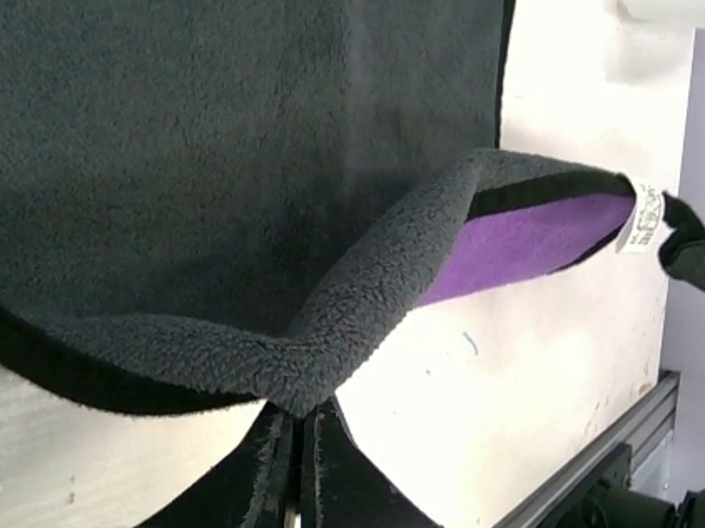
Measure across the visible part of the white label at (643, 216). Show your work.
True size ≈ 3.0 cm
Edges: (634, 252), (652, 186)
Apparent size = sqrt((652 - 634)^2 + (252 - 186)^2) = 68 px
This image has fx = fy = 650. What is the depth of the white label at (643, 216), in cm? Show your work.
Depth = focal length * true size / apparent size = 650 * 3.0 / 68 = 28.7 cm
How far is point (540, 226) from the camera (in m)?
0.256
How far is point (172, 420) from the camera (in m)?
0.215
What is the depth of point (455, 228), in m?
0.203
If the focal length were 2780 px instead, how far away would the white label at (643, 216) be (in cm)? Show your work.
Depth = focal length * true size / apparent size = 2780 * 3.0 / 68 = 122.6 cm
